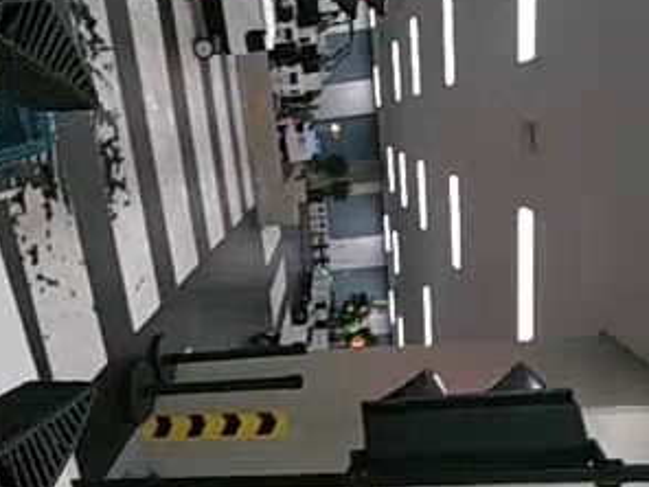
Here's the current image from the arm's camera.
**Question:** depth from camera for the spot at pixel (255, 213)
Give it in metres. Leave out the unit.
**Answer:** 6.389

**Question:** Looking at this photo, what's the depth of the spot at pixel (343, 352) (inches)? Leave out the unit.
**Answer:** 123.2

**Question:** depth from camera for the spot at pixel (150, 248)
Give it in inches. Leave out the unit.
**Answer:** 109.0

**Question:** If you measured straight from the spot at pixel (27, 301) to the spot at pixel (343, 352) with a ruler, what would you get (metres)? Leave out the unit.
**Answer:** 1.989

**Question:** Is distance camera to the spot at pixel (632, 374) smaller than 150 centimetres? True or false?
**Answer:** false

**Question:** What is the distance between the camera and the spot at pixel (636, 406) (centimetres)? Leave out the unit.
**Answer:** 234.0

